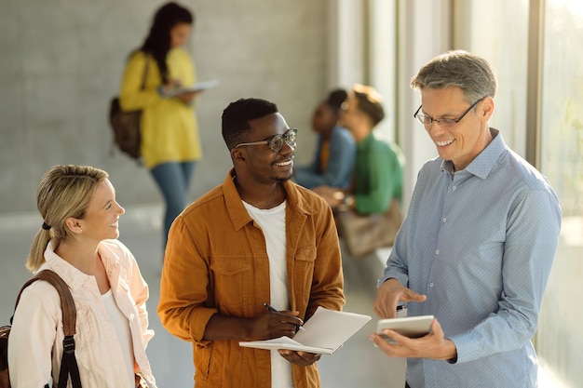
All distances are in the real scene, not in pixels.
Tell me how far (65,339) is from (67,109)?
8.05 meters

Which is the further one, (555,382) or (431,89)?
(555,382)

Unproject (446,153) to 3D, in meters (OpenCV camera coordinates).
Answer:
(0.46, -0.12, 2.47)

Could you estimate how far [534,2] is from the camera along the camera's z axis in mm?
3980

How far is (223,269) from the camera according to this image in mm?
2705

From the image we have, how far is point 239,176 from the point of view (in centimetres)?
284

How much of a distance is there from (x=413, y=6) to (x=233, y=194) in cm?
317

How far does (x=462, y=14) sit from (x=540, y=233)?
3.23 m

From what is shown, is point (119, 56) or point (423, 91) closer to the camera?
point (423, 91)

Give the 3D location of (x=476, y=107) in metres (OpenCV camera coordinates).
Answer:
(0.54, -0.25, 2.41)

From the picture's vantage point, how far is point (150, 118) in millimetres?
6930

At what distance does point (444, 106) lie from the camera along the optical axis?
2412 mm

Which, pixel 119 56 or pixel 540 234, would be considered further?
pixel 119 56

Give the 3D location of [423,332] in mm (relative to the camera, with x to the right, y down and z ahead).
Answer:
(355, 374, 2236)

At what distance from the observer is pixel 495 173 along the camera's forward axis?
241 cm

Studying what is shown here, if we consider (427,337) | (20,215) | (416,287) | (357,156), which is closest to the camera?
(427,337)

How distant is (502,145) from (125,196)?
844 cm

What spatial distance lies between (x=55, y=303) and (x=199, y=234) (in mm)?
501

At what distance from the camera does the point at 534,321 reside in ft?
7.52

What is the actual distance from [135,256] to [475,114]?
5.99m

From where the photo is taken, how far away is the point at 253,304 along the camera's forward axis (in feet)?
8.97

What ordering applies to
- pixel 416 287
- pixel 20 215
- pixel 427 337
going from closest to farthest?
pixel 427 337 → pixel 416 287 → pixel 20 215

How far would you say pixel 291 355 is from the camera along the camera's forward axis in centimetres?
262
